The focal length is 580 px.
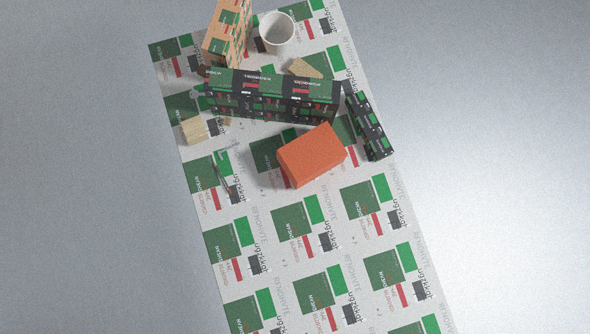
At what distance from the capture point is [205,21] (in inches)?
97.97

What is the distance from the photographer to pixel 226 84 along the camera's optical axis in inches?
49.53

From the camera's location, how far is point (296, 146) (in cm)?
133.6

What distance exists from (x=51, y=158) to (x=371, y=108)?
1503 mm

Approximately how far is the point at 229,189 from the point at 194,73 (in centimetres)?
31.4

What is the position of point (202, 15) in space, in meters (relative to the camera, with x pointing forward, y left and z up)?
(2.493, 0.399, 0.655)

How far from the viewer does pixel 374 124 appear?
1.408 meters

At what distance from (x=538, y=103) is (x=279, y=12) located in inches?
60.07

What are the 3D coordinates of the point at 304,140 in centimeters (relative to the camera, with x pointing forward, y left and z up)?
(134.0, -2.2, 6.2)

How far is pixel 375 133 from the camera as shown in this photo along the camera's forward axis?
1403 millimetres

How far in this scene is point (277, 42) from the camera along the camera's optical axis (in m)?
1.480

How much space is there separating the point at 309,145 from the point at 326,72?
0.237 m

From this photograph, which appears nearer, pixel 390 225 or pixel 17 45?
pixel 390 225

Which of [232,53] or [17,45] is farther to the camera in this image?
[17,45]

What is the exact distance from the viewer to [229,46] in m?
1.269

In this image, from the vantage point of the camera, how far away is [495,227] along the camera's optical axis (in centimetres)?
235.2

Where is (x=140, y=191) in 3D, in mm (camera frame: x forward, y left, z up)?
(2327, 625, -100)

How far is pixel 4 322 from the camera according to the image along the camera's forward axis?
220.5cm

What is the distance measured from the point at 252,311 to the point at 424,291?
0.409 meters

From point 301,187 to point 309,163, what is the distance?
0.330 ft
